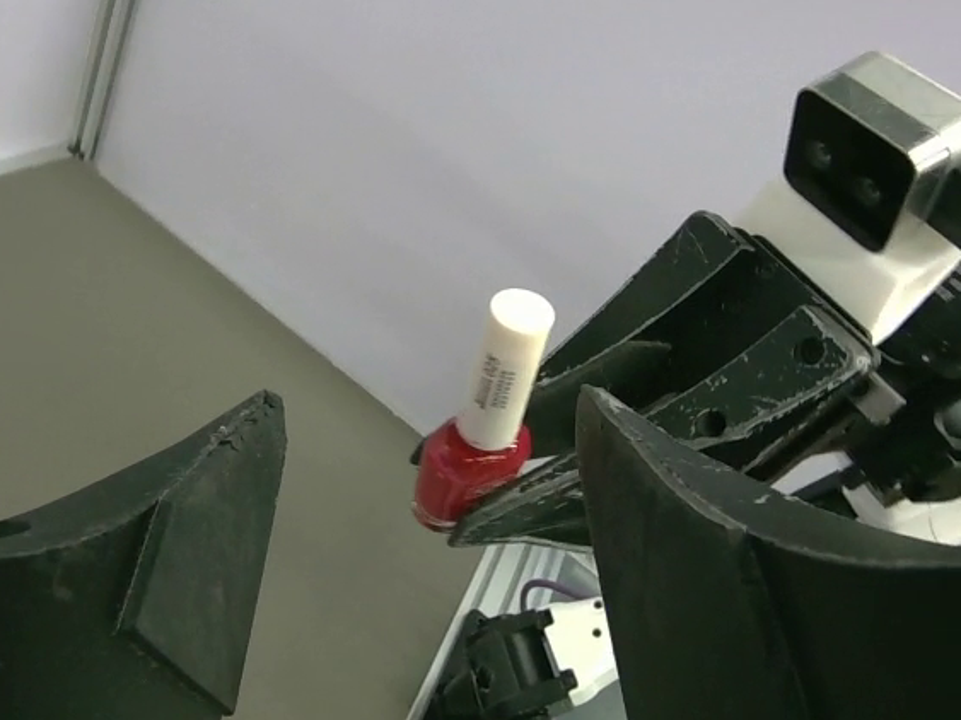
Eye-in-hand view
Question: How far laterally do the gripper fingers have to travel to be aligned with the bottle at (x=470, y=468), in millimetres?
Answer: Probably 12 millimetres to the right.

